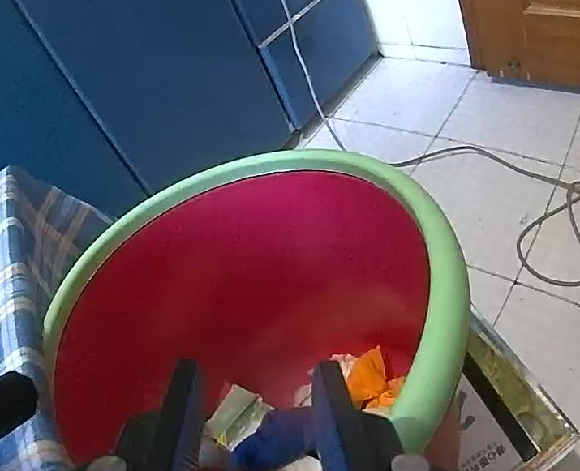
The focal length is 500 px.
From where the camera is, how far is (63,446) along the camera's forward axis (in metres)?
0.205

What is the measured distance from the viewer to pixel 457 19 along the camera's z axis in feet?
3.641

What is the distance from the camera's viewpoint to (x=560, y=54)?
36.37 inches

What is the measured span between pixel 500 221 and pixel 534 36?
441mm

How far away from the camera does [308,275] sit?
0.380 meters

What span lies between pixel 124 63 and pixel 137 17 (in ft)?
0.286

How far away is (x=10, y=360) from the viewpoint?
24.1 centimetres

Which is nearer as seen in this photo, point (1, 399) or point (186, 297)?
point (1, 399)

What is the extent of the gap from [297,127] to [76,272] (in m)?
0.925

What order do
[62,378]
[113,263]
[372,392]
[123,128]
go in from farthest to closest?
[123,128] → [372,392] → [113,263] → [62,378]

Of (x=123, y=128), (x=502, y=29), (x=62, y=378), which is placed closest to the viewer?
(x=62, y=378)

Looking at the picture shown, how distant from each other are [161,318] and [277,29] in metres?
0.855

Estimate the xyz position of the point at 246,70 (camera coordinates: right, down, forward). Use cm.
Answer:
(-9.0, -34.9, 101.1)

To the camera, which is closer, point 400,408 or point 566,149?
point 400,408

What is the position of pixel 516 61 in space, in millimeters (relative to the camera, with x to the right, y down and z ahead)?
(524, -400, 1012)

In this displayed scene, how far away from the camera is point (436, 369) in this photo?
17.3cm

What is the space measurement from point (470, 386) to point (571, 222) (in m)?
0.539

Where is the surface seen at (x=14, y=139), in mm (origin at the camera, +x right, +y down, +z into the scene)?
(-431, -154, 688)

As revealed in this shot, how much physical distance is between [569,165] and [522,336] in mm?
390

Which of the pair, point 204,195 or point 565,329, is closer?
point 204,195

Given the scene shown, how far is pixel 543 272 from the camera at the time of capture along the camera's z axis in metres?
0.754

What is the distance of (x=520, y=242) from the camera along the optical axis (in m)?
0.810

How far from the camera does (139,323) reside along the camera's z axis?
346 mm
